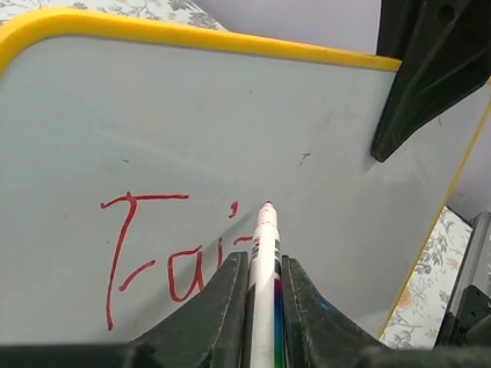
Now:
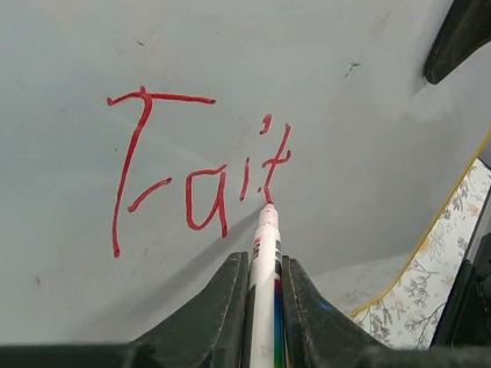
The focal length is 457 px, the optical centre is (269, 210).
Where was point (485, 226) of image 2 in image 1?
[466, 279]
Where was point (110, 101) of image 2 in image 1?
[103, 205]
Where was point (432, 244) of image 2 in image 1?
[414, 298]
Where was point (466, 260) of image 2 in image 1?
[448, 313]
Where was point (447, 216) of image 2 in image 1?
[428, 271]
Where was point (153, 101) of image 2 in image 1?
[137, 202]
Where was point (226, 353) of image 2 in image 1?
on the gripper
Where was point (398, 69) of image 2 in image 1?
[348, 152]
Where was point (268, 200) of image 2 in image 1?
hidden
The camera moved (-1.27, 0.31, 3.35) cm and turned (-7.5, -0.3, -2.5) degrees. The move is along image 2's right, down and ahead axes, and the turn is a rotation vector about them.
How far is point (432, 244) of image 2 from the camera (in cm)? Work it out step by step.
In image 1: (414, 298)
Lens distortion: small
Without the rotation = (414, 298) rotated by (7.5, 0.3, 2.5) degrees = (411, 243)
Disparity in x = 411 − 432 = -21 px
Pixels from centre = 411 − 269 = 142 px
Depth = (focal length × move right − pixels from centre × move ahead) / disparity = (457 × (-1.27) − 142 × 3.35) / (-21) = (-580.39 − 475.7) / (-21) = -1056.09 / (-21) = 50.3 cm
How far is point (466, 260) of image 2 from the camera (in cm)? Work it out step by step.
In image 1: (448, 313)
Lens distortion: small
Without the rotation = (448, 313) rotated by (7.5, 0.3, 2.5) degrees = (444, 259)
Disparity in x = 444 − 466 = -22 px
Pixels from centre = 444 − 269 = 175 px
Depth = (focal length × move right − pixels from centre × move ahead) / disparity = (457 × (-1.27) − 175 × 3.35) / (-22) = (-580.39 − 586.25) / (-22) = -1166.64 / (-22) = 53.0 cm
